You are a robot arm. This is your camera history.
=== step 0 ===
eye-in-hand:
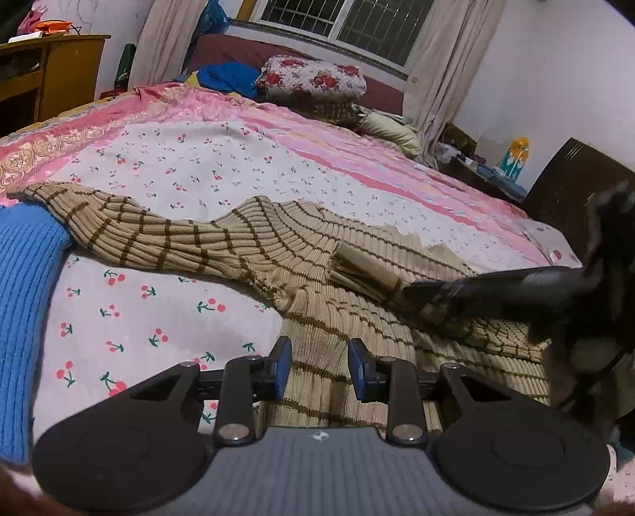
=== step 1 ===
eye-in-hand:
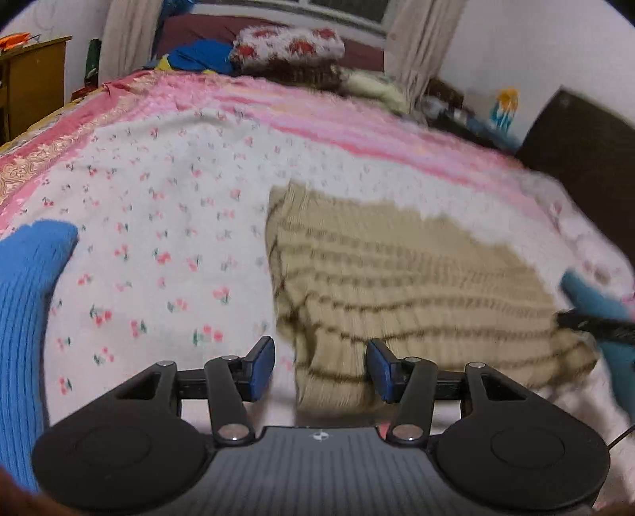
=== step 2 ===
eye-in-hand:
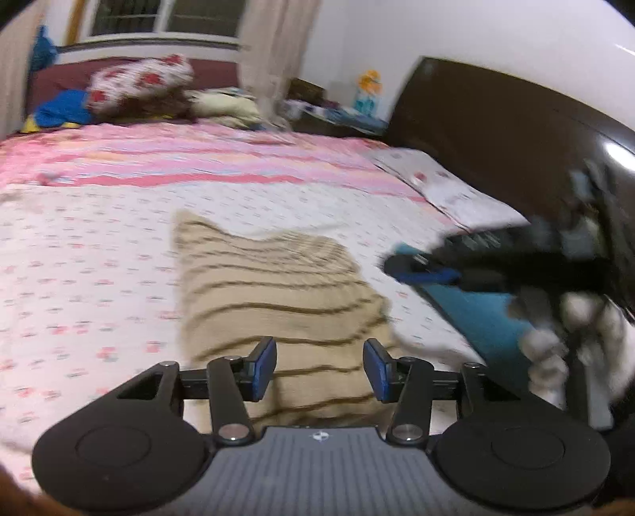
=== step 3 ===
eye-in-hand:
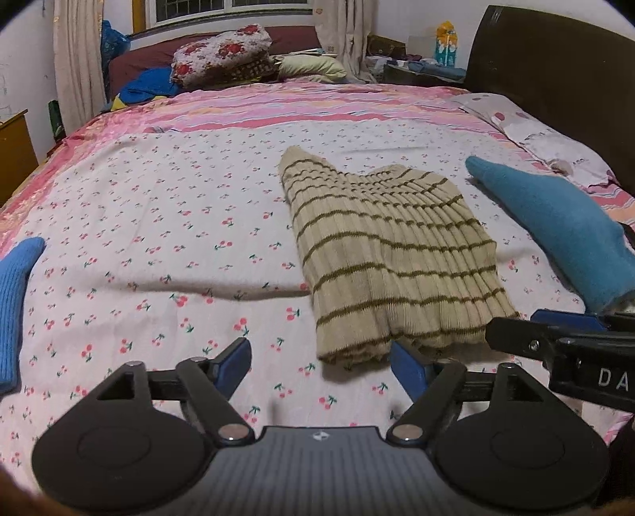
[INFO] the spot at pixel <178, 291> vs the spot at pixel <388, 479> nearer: the spot at pixel <388, 479>
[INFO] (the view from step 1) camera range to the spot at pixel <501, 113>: 145 cm
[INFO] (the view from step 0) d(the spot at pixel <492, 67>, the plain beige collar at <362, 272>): 255 cm
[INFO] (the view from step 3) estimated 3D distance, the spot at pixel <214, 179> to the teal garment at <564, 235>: 49 cm
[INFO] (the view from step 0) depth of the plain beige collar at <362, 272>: 24 cm
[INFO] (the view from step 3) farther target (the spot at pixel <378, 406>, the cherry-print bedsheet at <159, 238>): the cherry-print bedsheet at <159, 238>
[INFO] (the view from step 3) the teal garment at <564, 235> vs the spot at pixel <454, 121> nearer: the teal garment at <564, 235>
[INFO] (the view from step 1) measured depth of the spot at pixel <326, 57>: 124 cm
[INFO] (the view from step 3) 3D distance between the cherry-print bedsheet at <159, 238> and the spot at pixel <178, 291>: 9 cm
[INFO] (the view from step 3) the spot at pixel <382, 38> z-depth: 160 cm
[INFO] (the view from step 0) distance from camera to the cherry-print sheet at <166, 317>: 17 cm
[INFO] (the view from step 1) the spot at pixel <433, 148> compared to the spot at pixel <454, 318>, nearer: the spot at pixel <454, 318>
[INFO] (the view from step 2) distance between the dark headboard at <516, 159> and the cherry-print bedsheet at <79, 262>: 131 cm
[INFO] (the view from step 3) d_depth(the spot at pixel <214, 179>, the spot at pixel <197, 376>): 33 cm
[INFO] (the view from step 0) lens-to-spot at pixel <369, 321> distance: 21 cm
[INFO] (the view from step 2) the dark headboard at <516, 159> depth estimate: 90 cm
